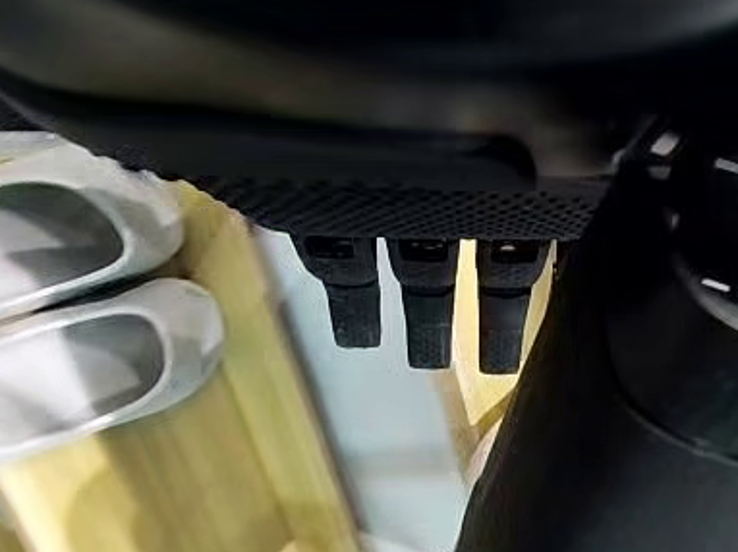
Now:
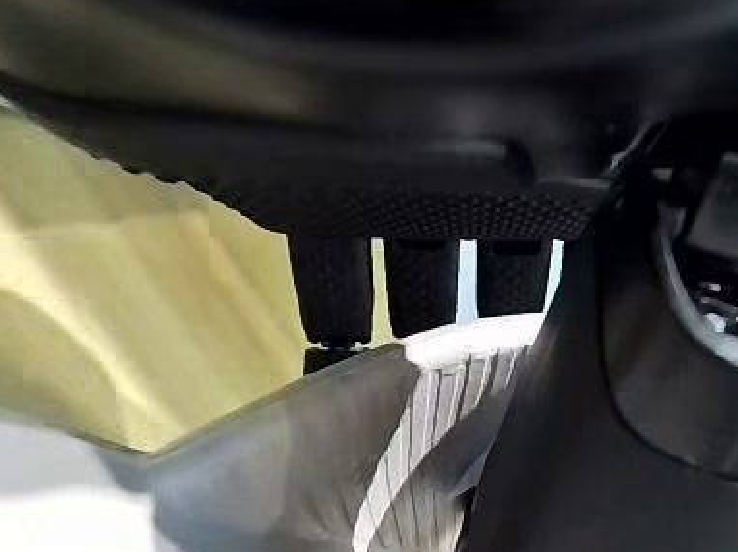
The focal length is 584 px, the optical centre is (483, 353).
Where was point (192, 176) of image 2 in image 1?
on the gripper
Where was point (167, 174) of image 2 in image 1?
on the gripper
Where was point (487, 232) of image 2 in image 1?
on the gripper
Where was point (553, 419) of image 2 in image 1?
on the gripper
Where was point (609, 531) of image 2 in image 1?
on the gripper
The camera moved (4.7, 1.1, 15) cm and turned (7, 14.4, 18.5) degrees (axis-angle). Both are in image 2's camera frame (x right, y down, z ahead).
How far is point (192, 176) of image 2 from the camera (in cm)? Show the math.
Match in image 1: it moves with the camera, so can't triangulate
Estimated depth ~ 6.3 cm
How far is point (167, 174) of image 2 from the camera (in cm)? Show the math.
Match in image 1: it moves with the camera, so can't triangulate
Estimated depth ~ 6.4 cm
